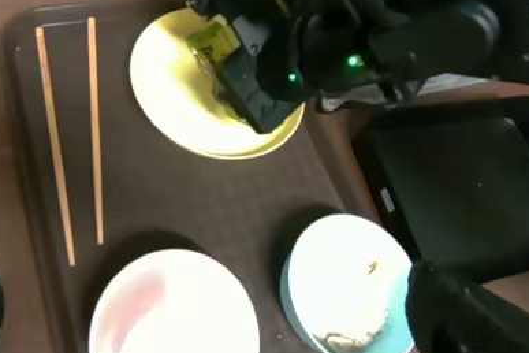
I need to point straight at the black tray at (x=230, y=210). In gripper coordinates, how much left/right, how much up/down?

2.7 cm to the right, then 17.7 cm down

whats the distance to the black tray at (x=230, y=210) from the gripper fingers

32.0 cm

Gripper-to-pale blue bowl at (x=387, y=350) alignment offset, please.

15.1 cm to the right, then 24.6 cm down

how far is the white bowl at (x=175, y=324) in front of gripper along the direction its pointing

17.1 cm

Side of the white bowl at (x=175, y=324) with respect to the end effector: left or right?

Left

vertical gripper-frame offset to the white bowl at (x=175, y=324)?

21.7 cm down

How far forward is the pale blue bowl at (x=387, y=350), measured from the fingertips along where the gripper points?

17.0 cm

